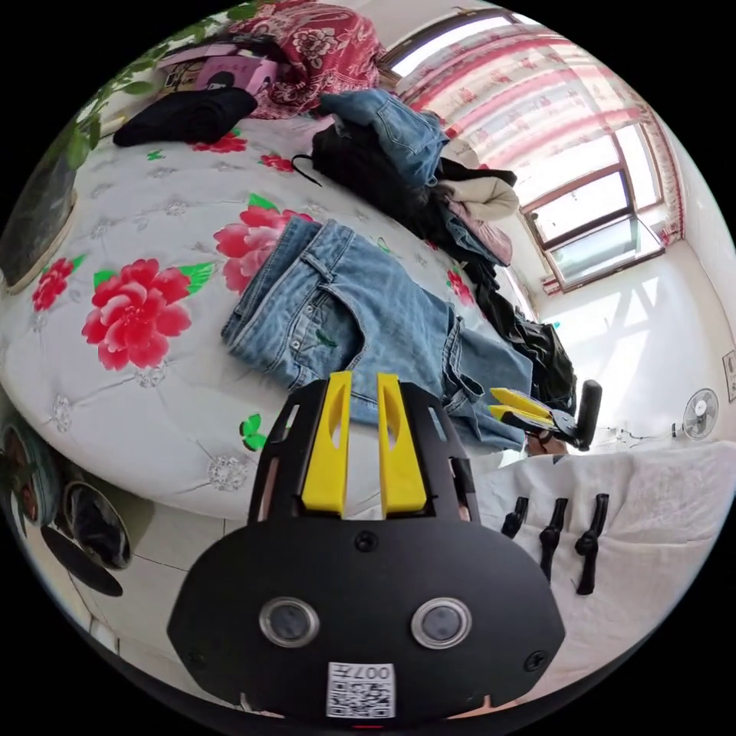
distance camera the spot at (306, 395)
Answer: Approximately 9.9 centimetres
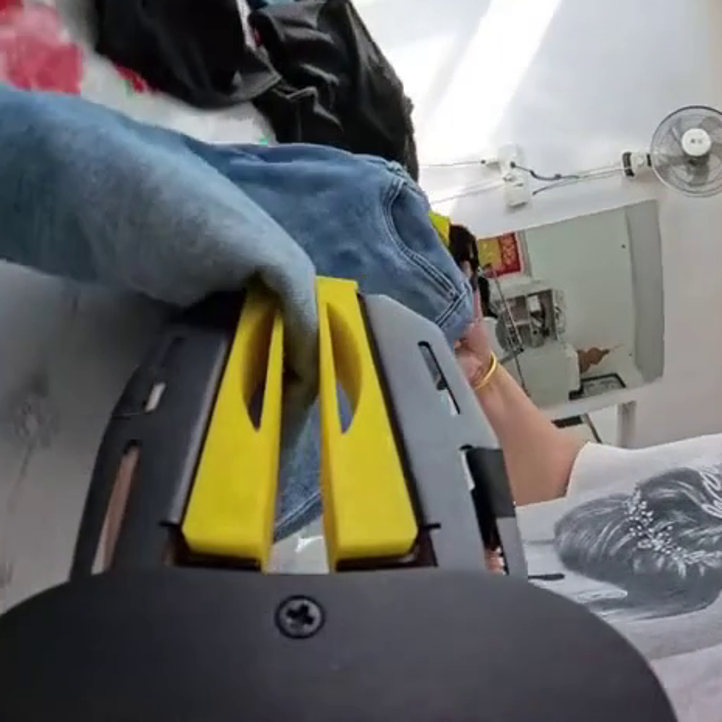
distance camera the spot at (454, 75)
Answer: Approximately 193.7 centimetres
